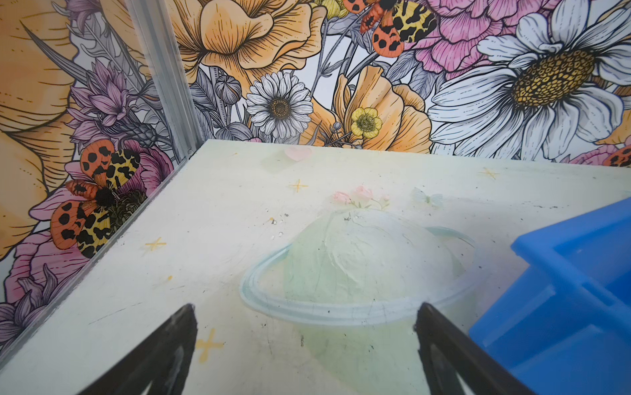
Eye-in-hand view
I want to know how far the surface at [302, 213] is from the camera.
30.7cm

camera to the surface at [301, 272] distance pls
24.2cm

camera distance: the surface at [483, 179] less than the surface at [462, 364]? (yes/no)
no

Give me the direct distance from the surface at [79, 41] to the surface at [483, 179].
59.1cm

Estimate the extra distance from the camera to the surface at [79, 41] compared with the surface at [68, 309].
4.9cm

